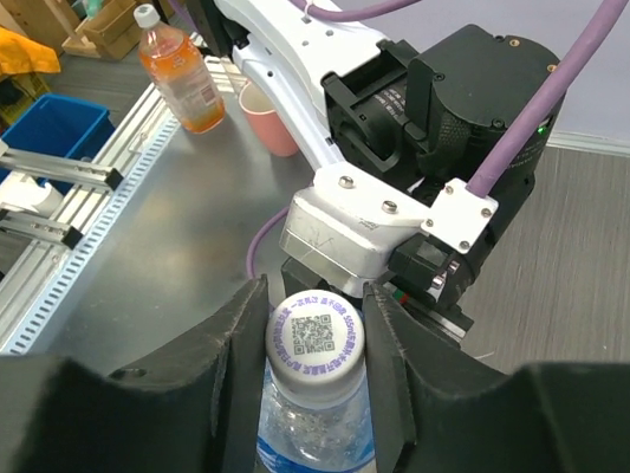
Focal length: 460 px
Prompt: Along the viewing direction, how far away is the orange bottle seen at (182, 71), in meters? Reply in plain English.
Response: Along the camera's viewing axis, the orange bottle seen at (182, 71) is 0.687 m out.

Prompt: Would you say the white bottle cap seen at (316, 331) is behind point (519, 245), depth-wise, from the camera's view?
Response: no

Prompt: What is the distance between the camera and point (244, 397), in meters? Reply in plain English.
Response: Point (244, 397) is at a depth of 0.100 m.

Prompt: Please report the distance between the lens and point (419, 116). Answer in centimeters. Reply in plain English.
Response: Point (419, 116) appears at a camera distance of 23.7 cm.

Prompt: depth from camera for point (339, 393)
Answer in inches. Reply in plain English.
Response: From the viewpoint of this photo, point (339, 393) is 5.0 in away.

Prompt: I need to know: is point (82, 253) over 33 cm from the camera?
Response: yes

